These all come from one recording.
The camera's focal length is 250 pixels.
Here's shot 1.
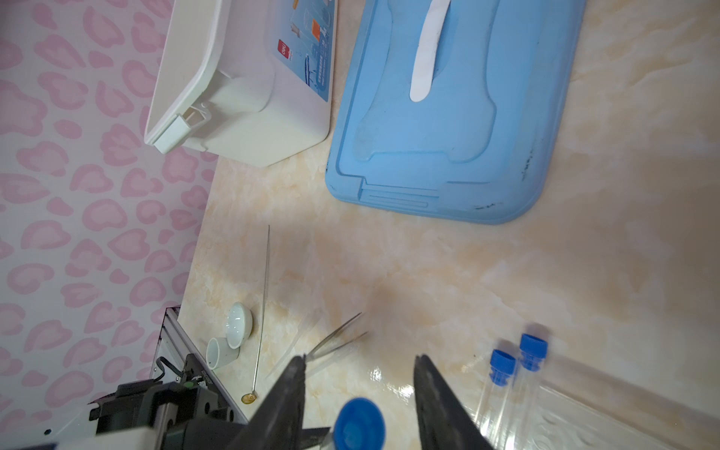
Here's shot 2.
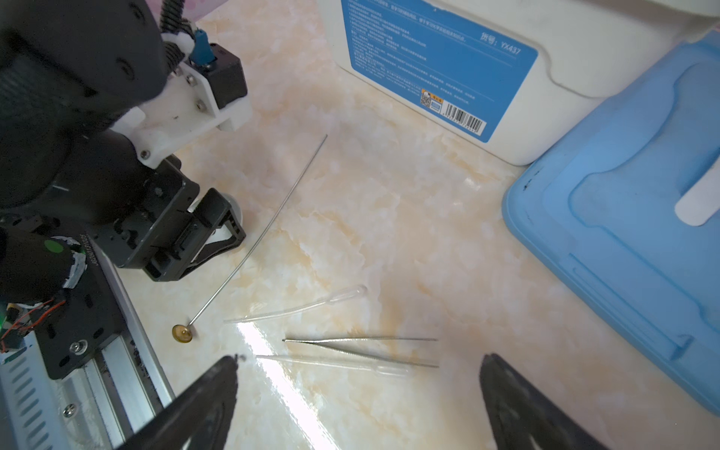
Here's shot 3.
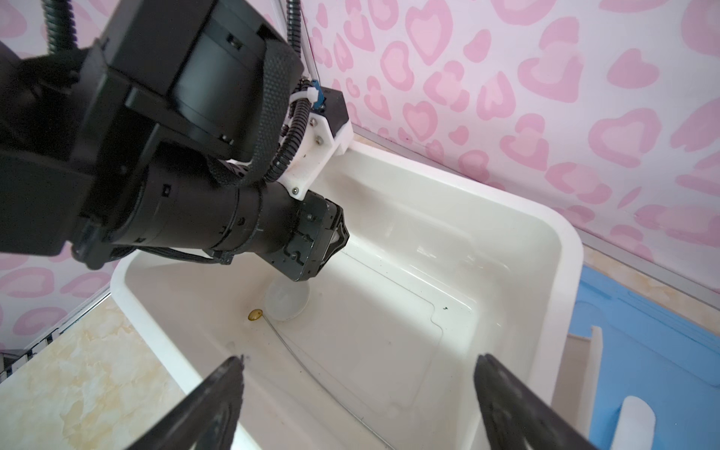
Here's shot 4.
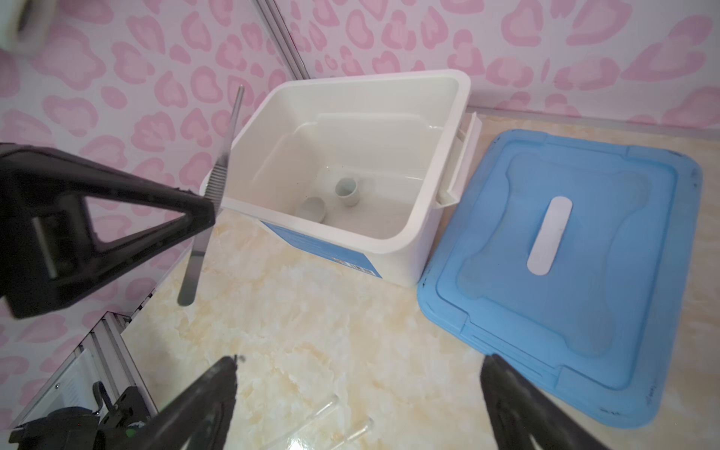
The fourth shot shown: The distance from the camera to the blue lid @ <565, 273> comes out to 300mm.
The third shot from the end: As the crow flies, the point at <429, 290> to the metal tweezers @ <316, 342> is 115mm.
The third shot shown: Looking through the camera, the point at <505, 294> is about 251mm away.
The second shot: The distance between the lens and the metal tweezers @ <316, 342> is 233mm.
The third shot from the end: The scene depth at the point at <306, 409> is 218mm.
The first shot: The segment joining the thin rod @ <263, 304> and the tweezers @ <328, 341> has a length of 151mm.
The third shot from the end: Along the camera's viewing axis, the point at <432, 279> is 242mm out.
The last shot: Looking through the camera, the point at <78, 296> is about 122mm away.
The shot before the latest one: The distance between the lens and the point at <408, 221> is 287mm.
